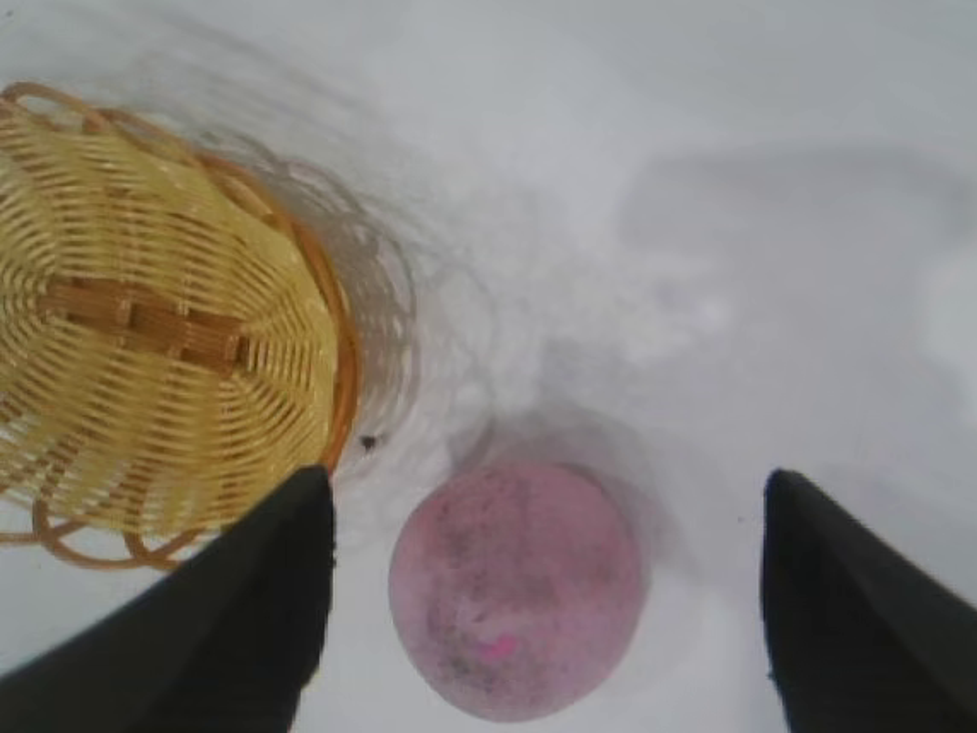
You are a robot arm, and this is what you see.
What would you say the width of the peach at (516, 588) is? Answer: Just about 6.4 cm.
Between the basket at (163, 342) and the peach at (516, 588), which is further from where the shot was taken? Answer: I think the basket.
